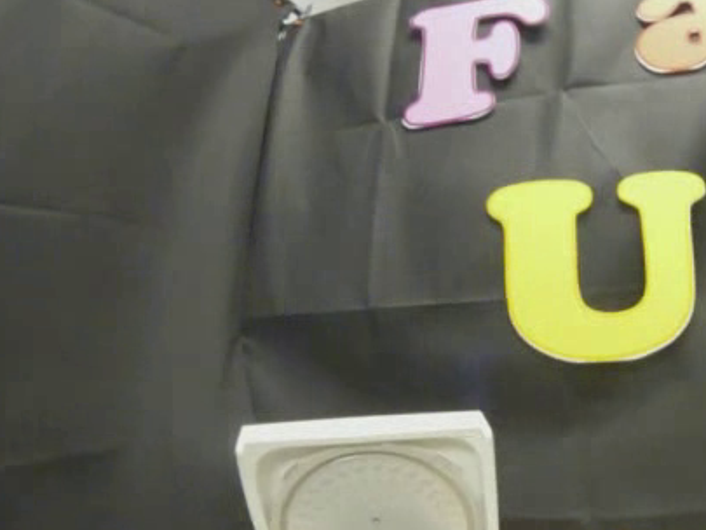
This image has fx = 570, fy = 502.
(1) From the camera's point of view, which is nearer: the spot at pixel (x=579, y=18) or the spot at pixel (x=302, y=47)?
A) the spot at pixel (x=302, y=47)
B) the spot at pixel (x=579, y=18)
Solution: B) the spot at pixel (x=579, y=18)
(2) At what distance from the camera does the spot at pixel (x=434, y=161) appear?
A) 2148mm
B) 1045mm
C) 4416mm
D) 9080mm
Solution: B) 1045mm
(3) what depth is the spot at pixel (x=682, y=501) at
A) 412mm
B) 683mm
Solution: B) 683mm
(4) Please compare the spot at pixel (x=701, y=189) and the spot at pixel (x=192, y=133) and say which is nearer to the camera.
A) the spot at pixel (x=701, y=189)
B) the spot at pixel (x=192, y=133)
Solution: A) the spot at pixel (x=701, y=189)
